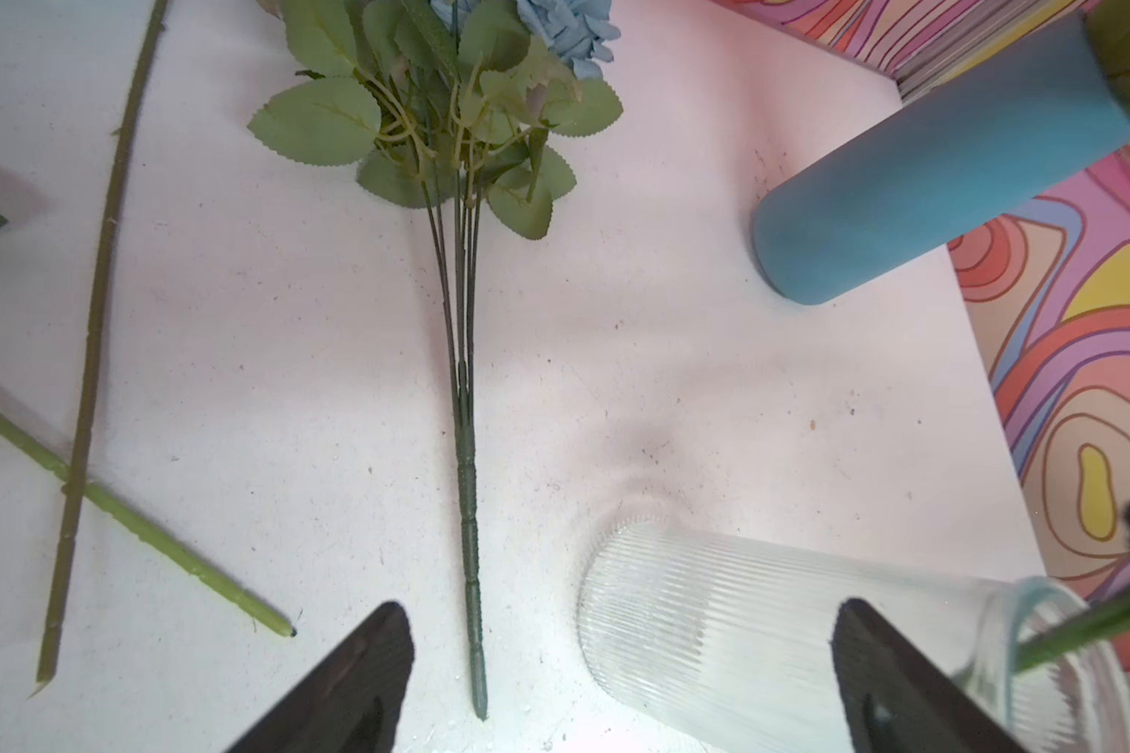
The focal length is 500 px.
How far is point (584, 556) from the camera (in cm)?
27.6
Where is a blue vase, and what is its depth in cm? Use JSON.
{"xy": [1025, 120], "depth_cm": 26.3}
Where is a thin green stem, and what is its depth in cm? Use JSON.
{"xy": [152, 533], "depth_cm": 18.5}
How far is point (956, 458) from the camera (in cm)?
48.6
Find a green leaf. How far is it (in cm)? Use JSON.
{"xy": [319, 123], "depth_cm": 22.4}
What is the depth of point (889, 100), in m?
0.623
